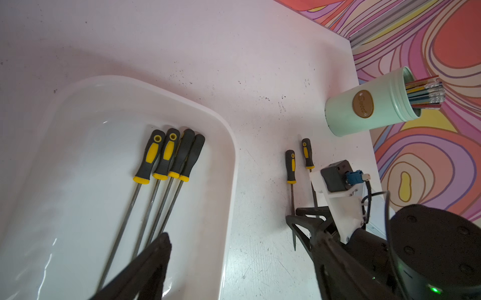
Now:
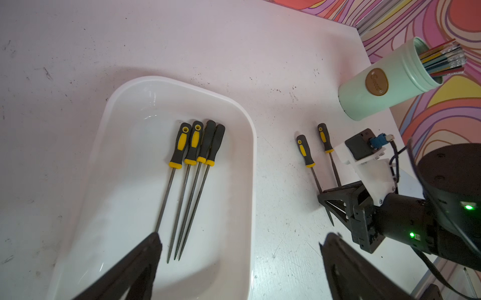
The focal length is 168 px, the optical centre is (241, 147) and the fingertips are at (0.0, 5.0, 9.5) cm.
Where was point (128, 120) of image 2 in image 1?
[83, 122]
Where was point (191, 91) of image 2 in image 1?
[168, 98]
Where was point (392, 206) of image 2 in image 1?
[358, 244]
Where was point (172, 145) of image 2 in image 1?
[140, 156]
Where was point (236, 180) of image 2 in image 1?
[212, 198]
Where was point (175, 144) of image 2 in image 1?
[143, 155]
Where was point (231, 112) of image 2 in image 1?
[212, 123]
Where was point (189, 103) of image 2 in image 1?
[165, 109]
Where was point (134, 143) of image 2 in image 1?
[90, 151]
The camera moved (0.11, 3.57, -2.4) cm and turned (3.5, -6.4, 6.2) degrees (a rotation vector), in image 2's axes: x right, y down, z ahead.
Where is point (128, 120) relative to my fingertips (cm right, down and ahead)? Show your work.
Match in image 1: (83, 122)
Lens distortion: small
Corrected for the turn = (83, 122) rotated by (-3.5, 6.4, -6.2) degrees = (115, 149)
Parallax in y = 149 - 120 = 29 px
Pixels from centre = 149 - 147 = 2 px
Depth = (focal length * move down - pixels from centre * move ahead) / parallax = (168 * 3.57 - 2 * (-2.4)) / 29 = (599.76 - (-4.8)) / 29 = 604.56 / 29 = 20.8 cm
Right of the camera ~ -14.0 cm
Down from the camera ~ -3.2 cm
From the fingertips = (right, down, depth) - fingertips = (-14.0, -3.2, 20.8) - (0.0, 5.0, 9.5) = (-14.0, -8.2, 11.3) cm
Would closing now pinch that exact spot? no
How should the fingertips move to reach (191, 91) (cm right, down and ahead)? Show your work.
Match in image 1: (168, 98)
Lens distortion: small
Corrected for the turn = (168, 98) rotated by (-3.5, 6.4, -6.2) degrees = (186, 117)
Parallax in y = 117 - 91 = 26 px
Pixels from centre = 117 - 147 = -30 px
Depth = (focal length * move down - pixels from centre * move ahead) / parallax = (168 * 3.57 - (-30) * (-2.4)) / 26 = (599.76 - 72) / 26 = 527.76 / 26 = 20.3 cm
Right of the camera ~ -6.1 cm
Down from the camera ~ -6.4 cm
From the fingertips = (right, down, depth) - fingertips = (-6.1, -6.4, 20.3) - (0.0, 5.0, 9.5) = (-6.1, -11.4, 10.8) cm
Would closing now pinch that exact spot? no
